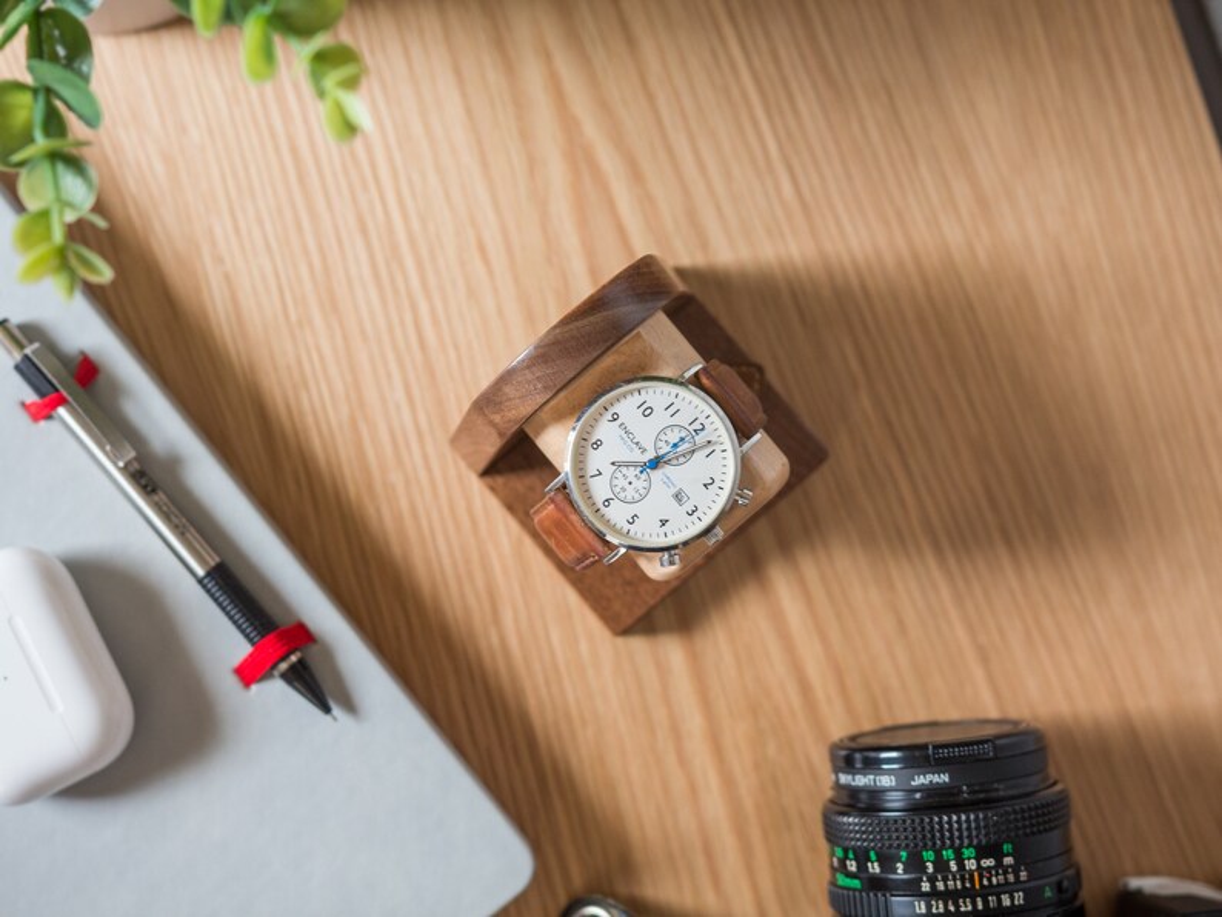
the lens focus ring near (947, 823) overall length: 5.9 cm
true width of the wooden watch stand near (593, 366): 7.7 cm
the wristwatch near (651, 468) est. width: 4.6 cm
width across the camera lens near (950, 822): 6.1 cm
